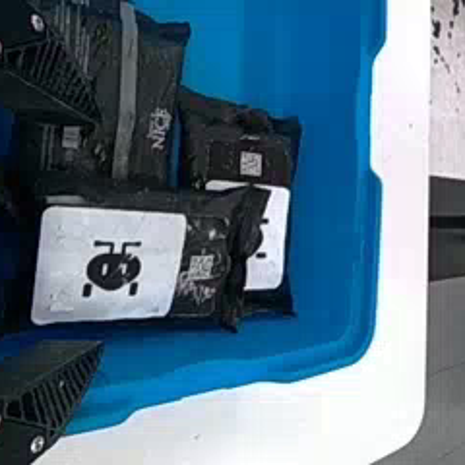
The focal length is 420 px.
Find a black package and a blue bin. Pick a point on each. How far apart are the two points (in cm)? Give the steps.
Black package: at (142, 252), depth ≈ 19.5 cm
Blue bin: at (279, 53), depth ≈ 30.3 cm
Gap across the image ≈ 15.6 cm
Depth gap = 30.3 − 19.5 = 10.8 cm
Straight-line distance = √(gap across the image² + depth gap²) = √(15.6² + 10.8²) = 19.0 cm
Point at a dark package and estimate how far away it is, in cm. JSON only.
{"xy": [239, 144], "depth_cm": 25.7}
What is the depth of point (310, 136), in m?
0.291
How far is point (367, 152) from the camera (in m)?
0.272
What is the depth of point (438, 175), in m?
1.853
